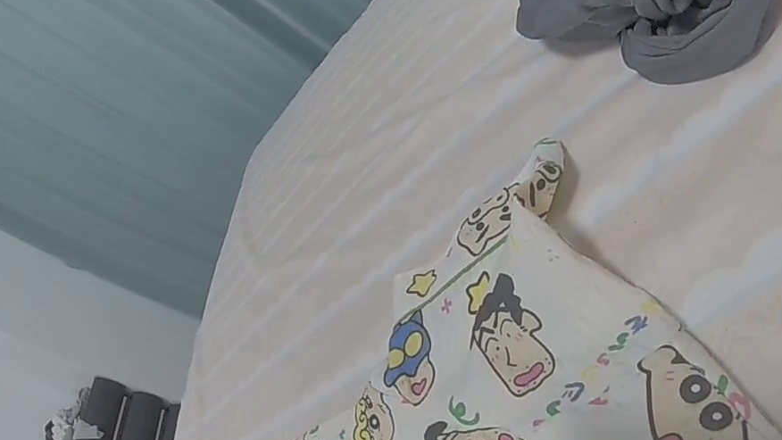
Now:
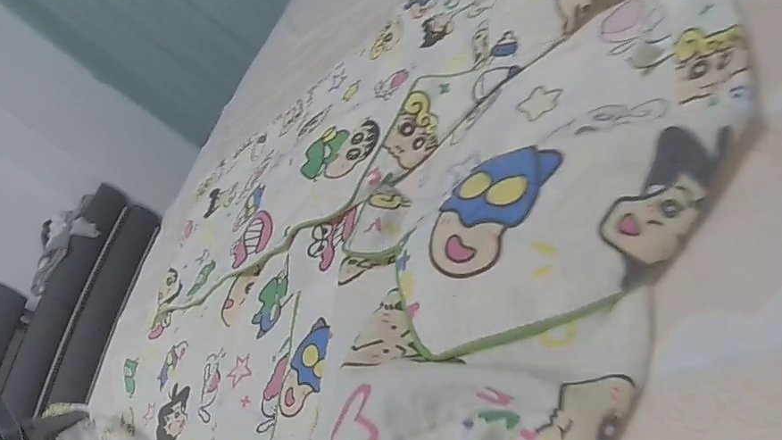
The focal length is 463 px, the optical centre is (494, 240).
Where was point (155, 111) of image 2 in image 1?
[137, 288]
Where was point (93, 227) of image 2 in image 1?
[95, 428]
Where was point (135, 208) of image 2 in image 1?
[136, 396]
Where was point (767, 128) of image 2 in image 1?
out of view
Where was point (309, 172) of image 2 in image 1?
out of view
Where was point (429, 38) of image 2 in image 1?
out of view
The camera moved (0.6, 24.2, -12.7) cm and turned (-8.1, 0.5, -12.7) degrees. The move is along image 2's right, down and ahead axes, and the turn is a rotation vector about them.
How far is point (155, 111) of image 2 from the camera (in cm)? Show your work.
Match in image 1: (137, 288)
Lens distortion: too large to triangulate
Depth ≈ 203.6 cm
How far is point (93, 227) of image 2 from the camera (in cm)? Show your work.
Match in image 1: (95, 428)
Lens distortion: too large to triangulate
Depth ≈ 166.9 cm
